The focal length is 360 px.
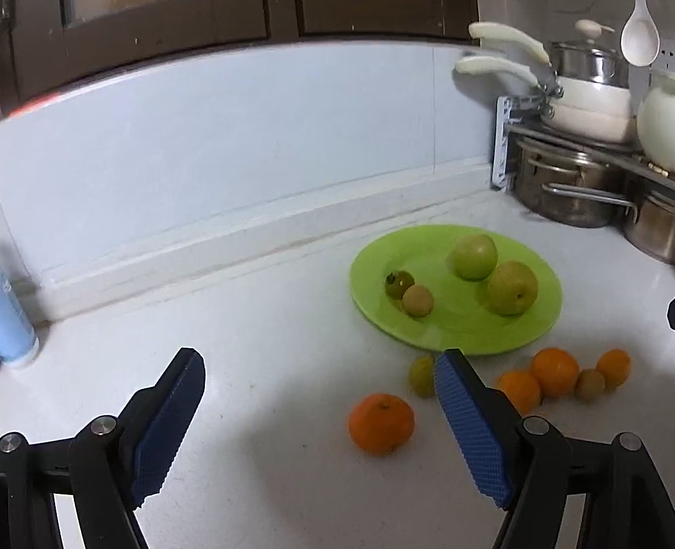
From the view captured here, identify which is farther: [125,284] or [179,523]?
[125,284]

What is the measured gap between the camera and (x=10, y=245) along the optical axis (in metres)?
0.29

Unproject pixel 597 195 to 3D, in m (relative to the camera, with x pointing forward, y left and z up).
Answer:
(0.398, -0.364, 0.104)

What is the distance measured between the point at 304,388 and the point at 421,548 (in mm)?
150

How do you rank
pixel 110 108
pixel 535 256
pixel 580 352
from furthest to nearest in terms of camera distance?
1. pixel 535 256
2. pixel 110 108
3. pixel 580 352

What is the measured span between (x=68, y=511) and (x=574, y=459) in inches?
11.38

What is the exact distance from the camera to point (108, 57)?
303 mm

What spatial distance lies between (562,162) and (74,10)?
2.216ft

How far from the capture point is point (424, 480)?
0.644 feet

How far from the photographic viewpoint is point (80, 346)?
0.31 meters

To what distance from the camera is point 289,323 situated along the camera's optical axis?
33.4 centimetres

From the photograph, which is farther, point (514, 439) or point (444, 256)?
point (444, 256)

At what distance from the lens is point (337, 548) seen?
0.16m

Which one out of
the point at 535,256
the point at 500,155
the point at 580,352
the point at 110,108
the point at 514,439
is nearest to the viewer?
the point at 514,439

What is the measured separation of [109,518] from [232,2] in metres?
0.49

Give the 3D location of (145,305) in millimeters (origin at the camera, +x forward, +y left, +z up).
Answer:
(365, 216, -37)

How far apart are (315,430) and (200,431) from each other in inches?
3.34

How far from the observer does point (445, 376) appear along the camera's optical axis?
0.11 metres

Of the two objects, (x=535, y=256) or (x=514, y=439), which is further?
(x=535, y=256)

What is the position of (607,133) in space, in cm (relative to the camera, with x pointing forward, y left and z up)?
(37.4, -38.7, 19.2)

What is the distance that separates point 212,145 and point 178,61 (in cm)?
10.7

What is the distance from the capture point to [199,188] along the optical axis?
0.38 metres

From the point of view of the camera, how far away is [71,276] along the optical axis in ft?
1.12
